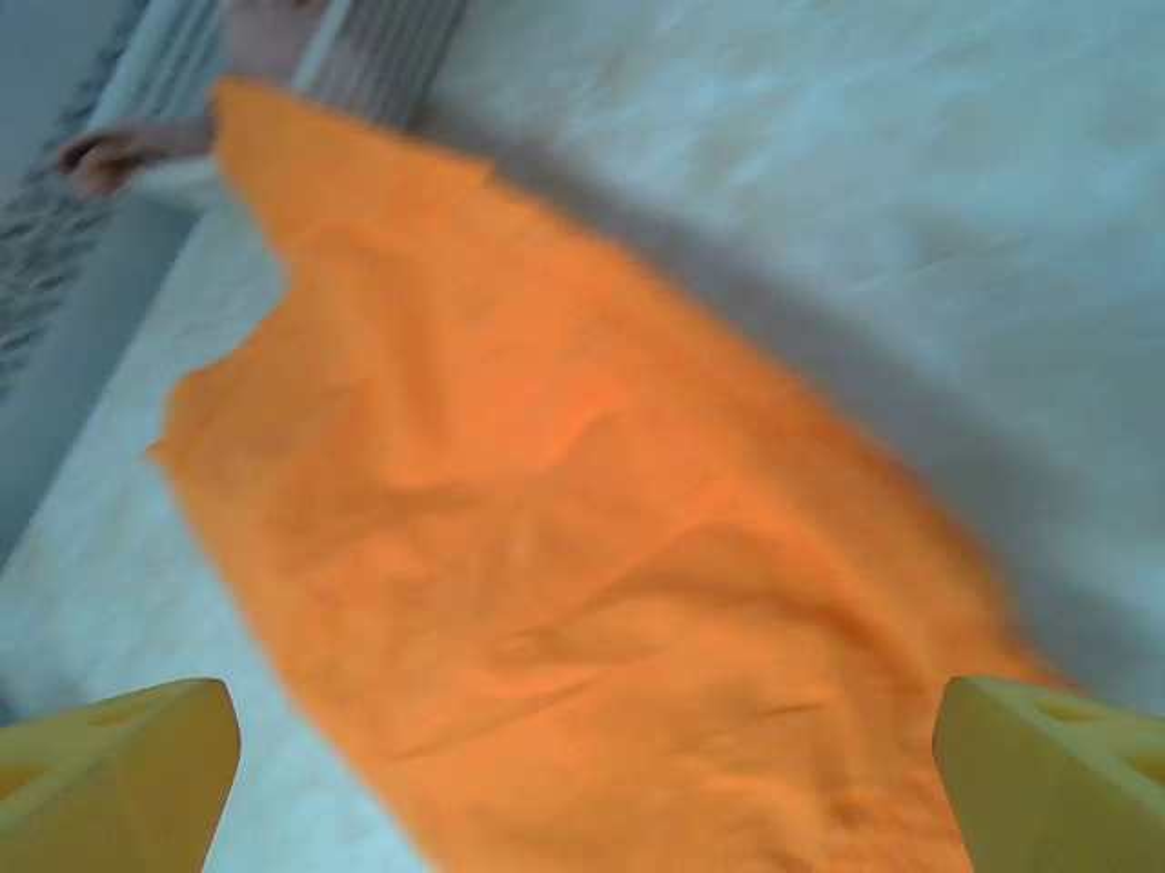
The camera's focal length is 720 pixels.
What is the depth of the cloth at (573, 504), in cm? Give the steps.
Real size ≈ 24.4 cm
Endpoints: (369, 783), (711, 319)
Apparent size = √((711 - 369)² + (783 - 319)²) = 576 px
Distance = focal length · real size / apparent size = 720 · 24.4 / 576 = 30.5 cm
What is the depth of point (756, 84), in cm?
38.1
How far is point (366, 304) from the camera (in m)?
0.42
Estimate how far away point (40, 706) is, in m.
0.50
